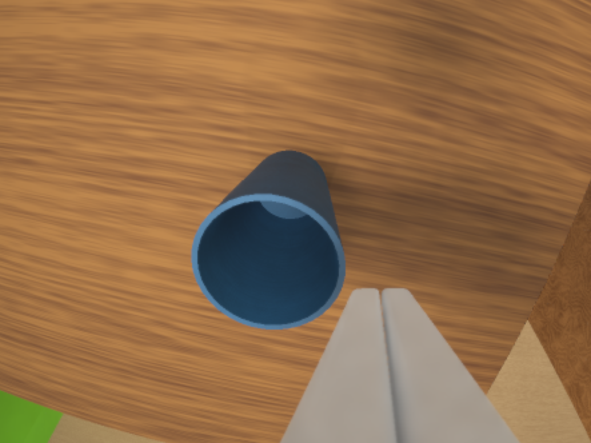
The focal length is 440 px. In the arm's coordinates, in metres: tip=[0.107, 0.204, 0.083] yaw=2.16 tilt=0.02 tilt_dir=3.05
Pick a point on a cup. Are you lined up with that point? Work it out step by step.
Cup: at (272, 246)
Going straight down, the gripper lands at: (356, 137)
Gap right in the picture ≈ -0.053 m
Gap up in the picture ≈ -0.060 m
Picture right, in the arm's axes = (cos(yaw), sin(yaw)) = (cos(2.16), sin(2.16)) = (-0.556, 0.831)
Picture up, in the arm's axes = (-sin(yaw), cos(yaw)) = (-0.831, -0.556)
Move = gap right * picture right + gap up * picture up = -0.053 * (-0.556, 0.831) + (-0.060) * (-0.831, -0.556) = (0.079, -0.011) m
New position = tip + move = (0.107, 0.204) + (0.079, -0.011) = (0.186, 0.193) m
Distance to move = sqrt(0.079^2 + (-0.011)^2) = 0.080 m
Lined up (within 0.02 m)? 0.080 >= 0.02, so no
